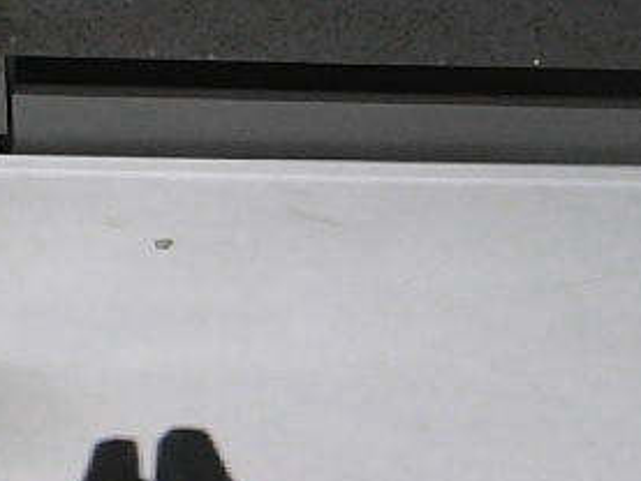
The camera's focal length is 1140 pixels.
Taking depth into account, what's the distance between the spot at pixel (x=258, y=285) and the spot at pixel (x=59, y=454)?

13.3 centimeters

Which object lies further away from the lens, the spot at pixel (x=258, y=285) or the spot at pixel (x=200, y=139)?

the spot at pixel (x=200, y=139)

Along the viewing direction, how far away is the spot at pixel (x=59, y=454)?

38.3 centimeters

